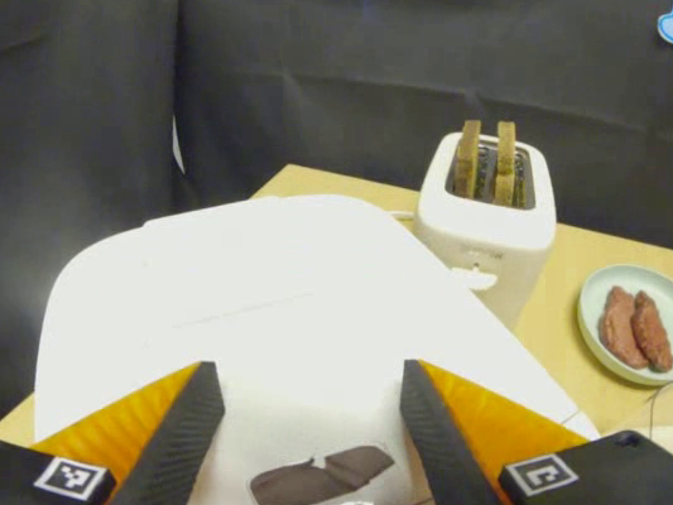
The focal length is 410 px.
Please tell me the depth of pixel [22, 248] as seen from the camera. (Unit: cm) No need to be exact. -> 49
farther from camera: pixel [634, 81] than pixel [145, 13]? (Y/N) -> N
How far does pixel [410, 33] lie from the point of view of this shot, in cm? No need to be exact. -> 47
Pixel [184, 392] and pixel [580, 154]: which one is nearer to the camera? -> pixel [184, 392]
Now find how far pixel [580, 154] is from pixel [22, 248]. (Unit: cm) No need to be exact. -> 86
